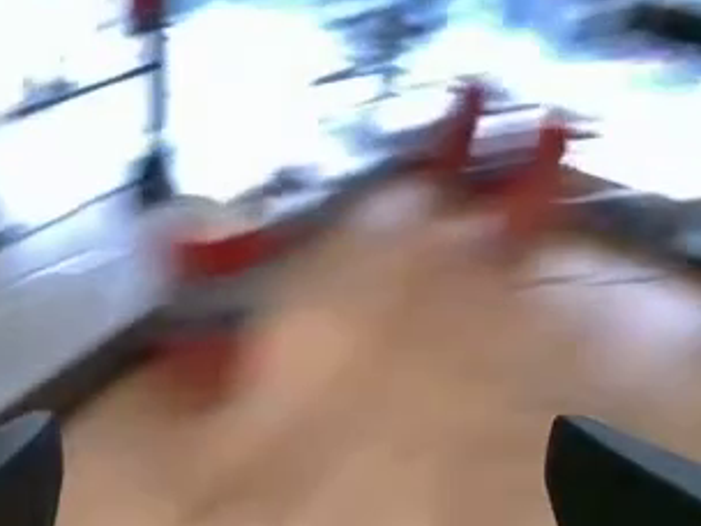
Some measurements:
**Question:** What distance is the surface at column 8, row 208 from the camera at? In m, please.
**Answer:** It's roughly 2.131 m from the lens.

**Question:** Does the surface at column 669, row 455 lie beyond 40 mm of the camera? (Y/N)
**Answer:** Y

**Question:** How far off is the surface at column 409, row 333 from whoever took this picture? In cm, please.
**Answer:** I'd say 54.7 cm.

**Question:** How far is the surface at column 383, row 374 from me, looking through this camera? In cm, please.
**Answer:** It's 50.3 cm away.

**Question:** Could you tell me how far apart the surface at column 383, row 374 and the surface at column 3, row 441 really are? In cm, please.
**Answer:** ~42.5 cm

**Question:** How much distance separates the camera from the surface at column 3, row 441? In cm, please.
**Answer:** It's 8.6 cm away.

